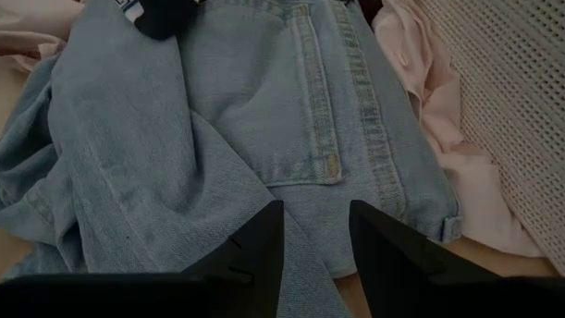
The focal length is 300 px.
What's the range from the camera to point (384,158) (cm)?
15.2 centimetres
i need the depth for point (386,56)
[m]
0.200 metres
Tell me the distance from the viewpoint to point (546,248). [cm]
17.2 centimetres
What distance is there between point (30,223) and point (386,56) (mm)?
259 millimetres
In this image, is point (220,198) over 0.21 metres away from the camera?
no
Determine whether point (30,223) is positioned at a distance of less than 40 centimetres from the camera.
yes
